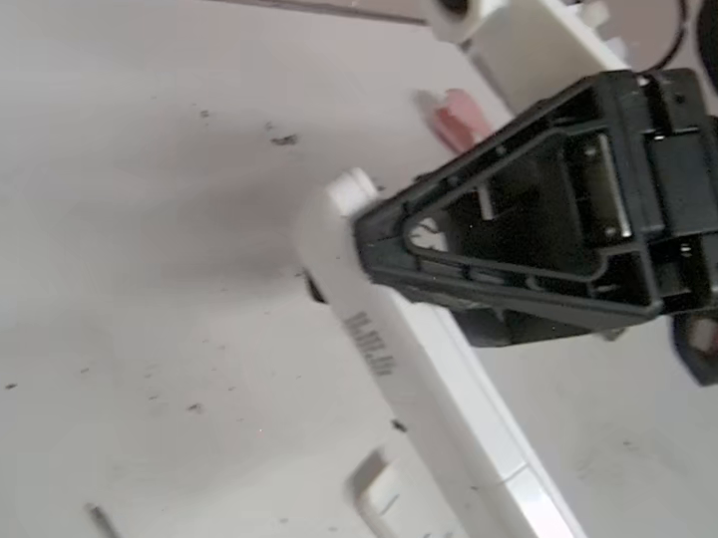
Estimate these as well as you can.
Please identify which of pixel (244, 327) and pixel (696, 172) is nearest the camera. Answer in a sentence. Pixel (696, 172) is closer.
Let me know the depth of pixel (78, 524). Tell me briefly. Estimated at 9.9 in.
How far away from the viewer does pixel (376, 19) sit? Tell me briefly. 28.7 in, roughly.
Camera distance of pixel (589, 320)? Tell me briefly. 7.7 in or so.
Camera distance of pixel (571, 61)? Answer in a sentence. It's 9.3 in away.
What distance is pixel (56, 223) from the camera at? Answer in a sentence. That's 12.7 in.
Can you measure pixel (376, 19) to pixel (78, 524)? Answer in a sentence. My estimate is 23.7 in.
